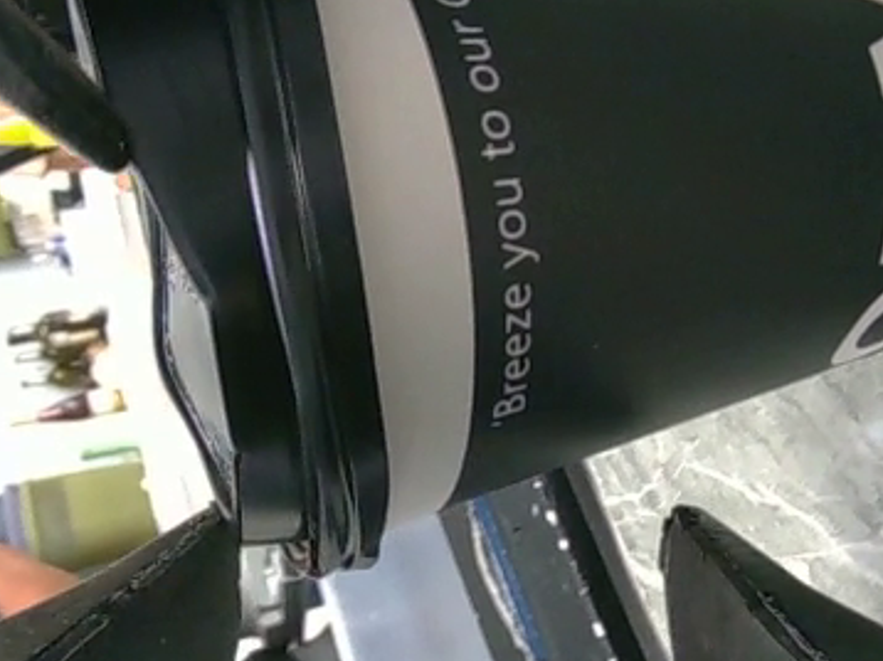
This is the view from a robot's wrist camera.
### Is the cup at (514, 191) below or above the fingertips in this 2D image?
Above.

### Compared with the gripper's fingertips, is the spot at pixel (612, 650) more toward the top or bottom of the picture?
Bottom.

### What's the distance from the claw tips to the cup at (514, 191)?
2.6 inches.

